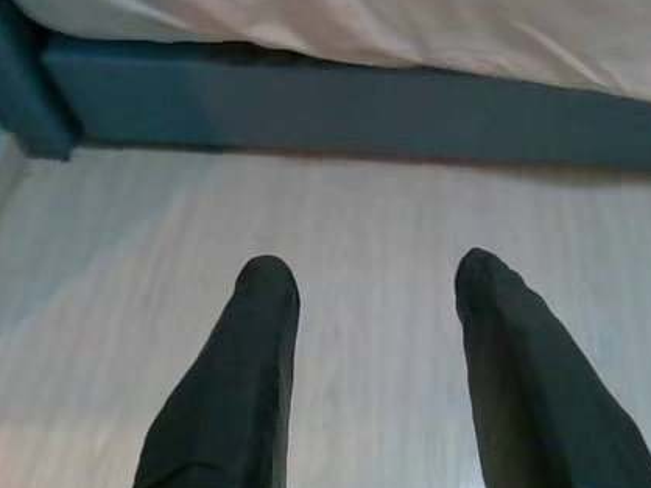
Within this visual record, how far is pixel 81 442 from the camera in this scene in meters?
0.79

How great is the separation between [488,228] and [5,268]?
695 millimetres

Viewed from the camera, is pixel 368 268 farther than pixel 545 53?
Yes

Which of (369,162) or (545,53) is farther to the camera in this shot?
(369,162)

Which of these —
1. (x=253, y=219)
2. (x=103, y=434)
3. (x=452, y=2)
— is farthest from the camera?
(x=253, y=219)

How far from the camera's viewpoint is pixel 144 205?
3.115 feet

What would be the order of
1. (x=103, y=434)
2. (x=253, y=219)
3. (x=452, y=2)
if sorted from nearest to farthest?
(x=452, y=2) → (x=103, y=434) → (x=253, y=219)

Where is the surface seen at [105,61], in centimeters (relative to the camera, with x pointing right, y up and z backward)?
(-29.1, 24.1, -82.0)

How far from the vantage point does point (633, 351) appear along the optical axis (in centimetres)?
81.1

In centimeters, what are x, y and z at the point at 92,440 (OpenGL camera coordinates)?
(-28.5, -24.0, -78.8)

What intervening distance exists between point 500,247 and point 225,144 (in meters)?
0.43

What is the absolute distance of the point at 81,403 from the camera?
0.81 meters

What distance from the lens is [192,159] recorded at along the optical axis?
0.98 meters

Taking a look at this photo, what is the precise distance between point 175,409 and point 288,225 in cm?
84.3

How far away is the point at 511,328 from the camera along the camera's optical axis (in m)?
0.08

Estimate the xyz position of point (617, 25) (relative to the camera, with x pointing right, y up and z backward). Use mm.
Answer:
(320, 239, -677)

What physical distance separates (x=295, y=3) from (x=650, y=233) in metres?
0.59

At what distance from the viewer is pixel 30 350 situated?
0.85 metres

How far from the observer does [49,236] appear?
3.049 ft

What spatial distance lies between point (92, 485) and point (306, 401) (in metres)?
0.27

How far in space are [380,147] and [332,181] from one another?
9.4cm

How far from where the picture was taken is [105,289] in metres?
0.89

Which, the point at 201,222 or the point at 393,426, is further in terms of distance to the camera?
the point at 201,222
